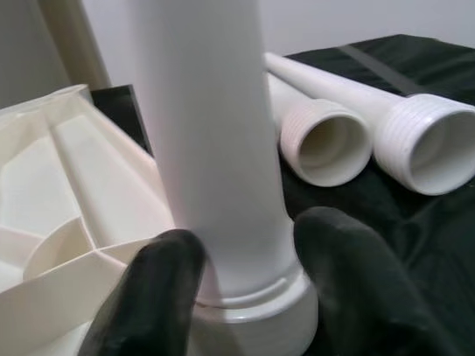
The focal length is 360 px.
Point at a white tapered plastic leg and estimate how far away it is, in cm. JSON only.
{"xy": [198, 52], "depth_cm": 8.1}
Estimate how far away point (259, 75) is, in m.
0.088
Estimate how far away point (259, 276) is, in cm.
11.0
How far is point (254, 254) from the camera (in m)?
0.106
